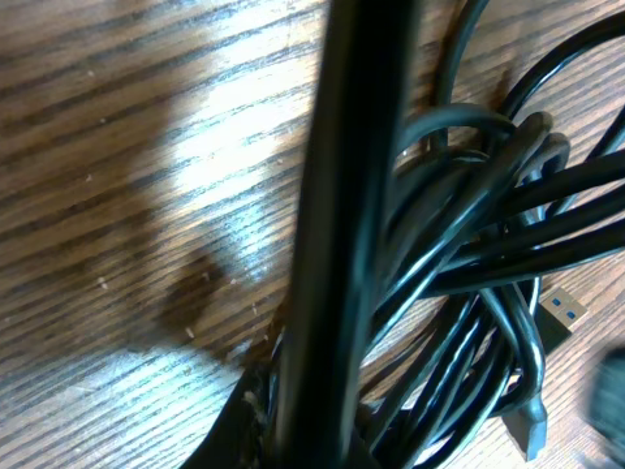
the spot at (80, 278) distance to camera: 3.1 inches
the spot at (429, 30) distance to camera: 3.6 inches
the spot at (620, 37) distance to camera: 4.7 inches
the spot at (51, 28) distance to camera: 2.4 inches
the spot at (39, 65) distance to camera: 2.4 inches
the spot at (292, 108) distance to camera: 3.3 inches
